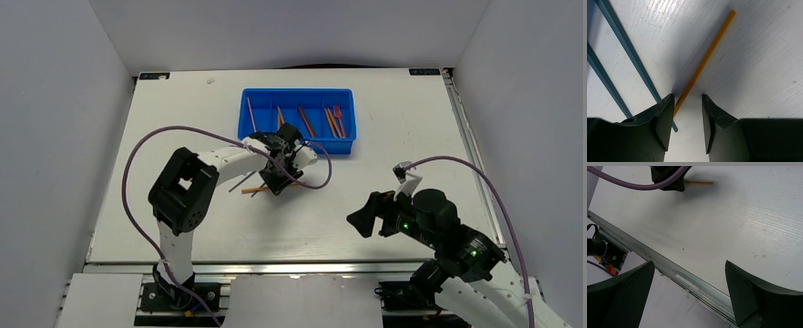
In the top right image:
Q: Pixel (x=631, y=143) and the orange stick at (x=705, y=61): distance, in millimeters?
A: ~92 mm
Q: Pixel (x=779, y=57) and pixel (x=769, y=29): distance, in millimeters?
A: ~29 mm
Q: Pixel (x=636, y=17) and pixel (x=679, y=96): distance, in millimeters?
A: ~90 mm
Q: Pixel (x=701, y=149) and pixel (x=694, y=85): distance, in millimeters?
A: ~139 mm
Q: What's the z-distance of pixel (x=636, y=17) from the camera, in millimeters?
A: ~106 mm
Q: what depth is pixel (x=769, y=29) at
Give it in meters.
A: ~0.105 m
